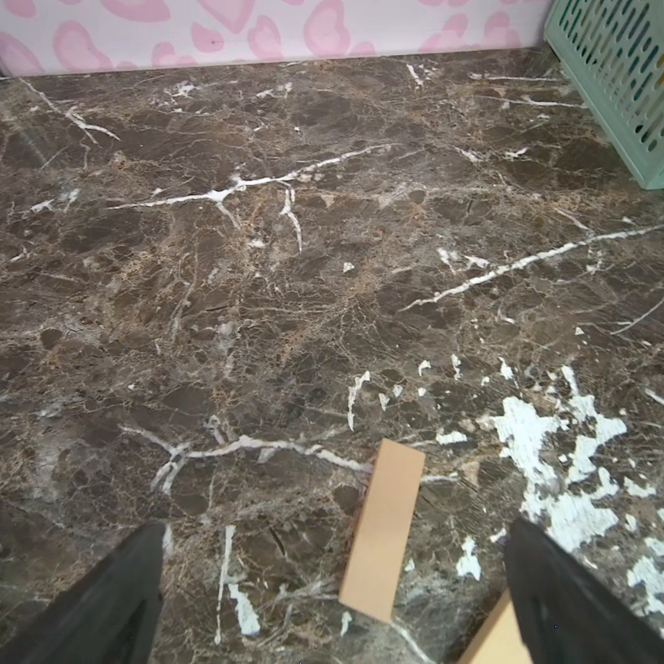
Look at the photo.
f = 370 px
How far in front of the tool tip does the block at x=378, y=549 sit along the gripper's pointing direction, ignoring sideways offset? about 0.075 m
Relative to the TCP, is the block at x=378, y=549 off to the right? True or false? true
